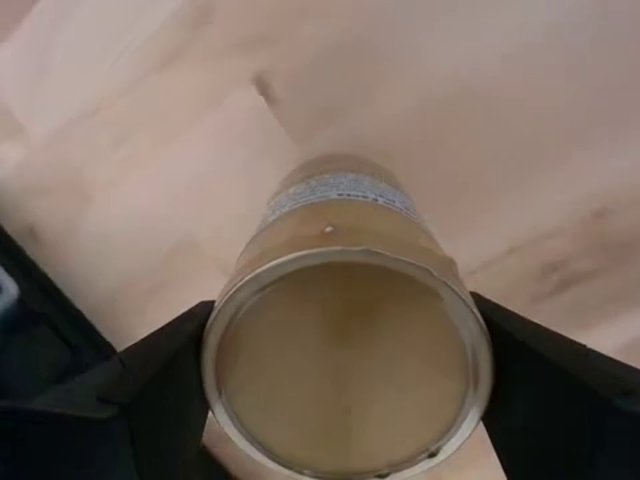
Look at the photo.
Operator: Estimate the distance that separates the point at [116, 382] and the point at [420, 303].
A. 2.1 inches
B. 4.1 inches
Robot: A.
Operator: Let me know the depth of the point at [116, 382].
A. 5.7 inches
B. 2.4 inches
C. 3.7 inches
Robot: B.
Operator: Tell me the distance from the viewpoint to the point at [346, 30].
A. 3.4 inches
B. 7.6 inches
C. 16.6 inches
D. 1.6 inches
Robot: B.
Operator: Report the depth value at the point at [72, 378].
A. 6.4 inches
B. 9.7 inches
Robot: B.
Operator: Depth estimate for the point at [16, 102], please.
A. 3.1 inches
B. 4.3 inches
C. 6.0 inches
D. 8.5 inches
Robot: D.
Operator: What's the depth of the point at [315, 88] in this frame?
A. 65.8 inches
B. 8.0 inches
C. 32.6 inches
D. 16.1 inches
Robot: B.
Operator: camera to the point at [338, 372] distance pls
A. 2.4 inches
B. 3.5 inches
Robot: B.
